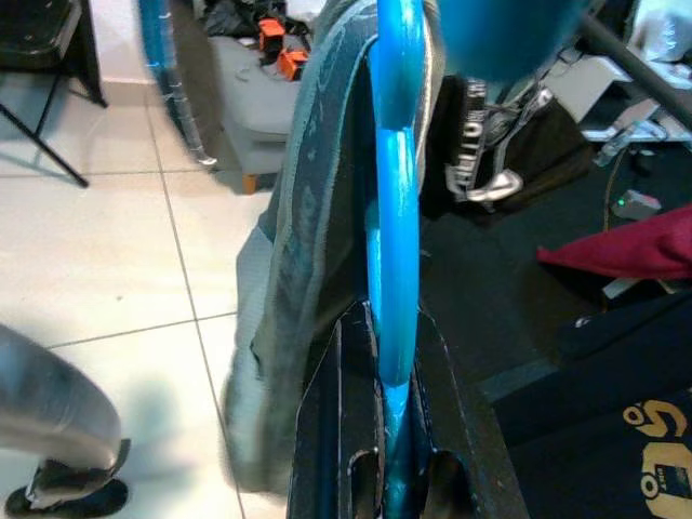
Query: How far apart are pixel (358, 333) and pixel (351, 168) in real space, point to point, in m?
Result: approximately 0.03 m
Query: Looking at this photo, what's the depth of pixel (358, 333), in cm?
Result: approximately 8 cm
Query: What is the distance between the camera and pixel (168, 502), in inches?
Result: approximately 32 in
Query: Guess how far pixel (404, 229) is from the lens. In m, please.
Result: approximately 0.06 m
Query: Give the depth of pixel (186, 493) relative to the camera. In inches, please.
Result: approximately 33 in
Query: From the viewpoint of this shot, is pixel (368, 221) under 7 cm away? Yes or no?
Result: no
